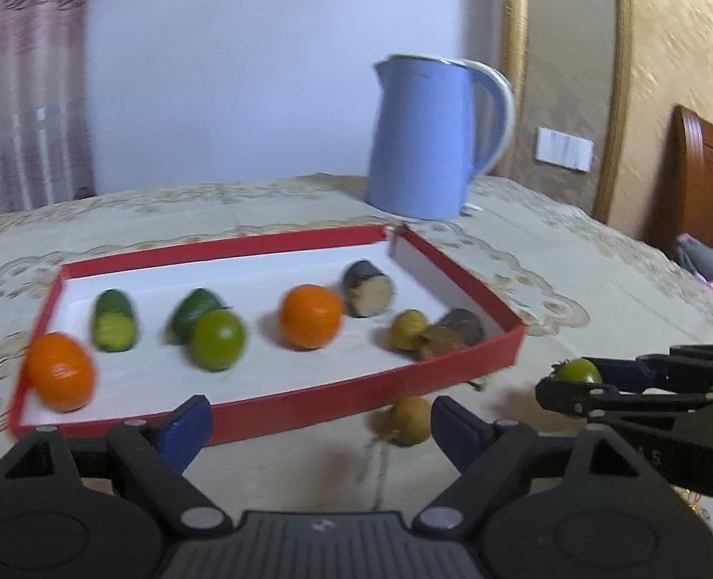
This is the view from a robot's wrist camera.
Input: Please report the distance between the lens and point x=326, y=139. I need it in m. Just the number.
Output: 1.108
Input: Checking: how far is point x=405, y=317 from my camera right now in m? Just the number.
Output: 0.269
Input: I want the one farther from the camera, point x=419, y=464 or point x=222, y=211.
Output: point x=222, y=211
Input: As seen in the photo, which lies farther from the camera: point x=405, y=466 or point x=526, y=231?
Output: point x=526, y=231
